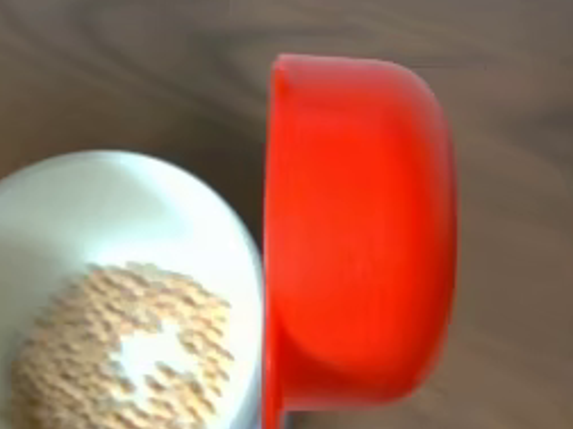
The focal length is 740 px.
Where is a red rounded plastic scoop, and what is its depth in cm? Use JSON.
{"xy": [360, 253], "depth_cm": 9.6}
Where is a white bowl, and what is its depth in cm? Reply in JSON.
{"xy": [92, 207], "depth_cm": 36.0}
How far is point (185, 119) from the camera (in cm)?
46.2
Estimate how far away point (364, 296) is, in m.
0.096
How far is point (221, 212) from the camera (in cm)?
31.1
